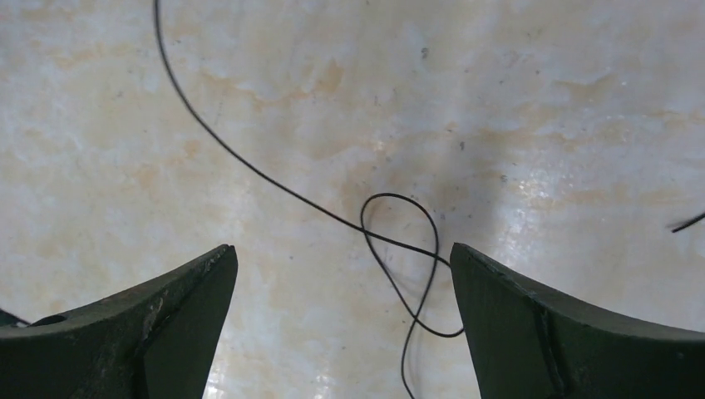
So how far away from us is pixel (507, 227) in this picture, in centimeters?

The depth is 20.6 cm.

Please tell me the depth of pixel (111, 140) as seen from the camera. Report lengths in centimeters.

That's 27.3 cm.

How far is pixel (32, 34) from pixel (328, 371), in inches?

approx 13.4 in

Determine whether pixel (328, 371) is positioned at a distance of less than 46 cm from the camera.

Yes

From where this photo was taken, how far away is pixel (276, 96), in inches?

9.1 in.

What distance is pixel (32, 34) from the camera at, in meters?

0.277 m from the camera.

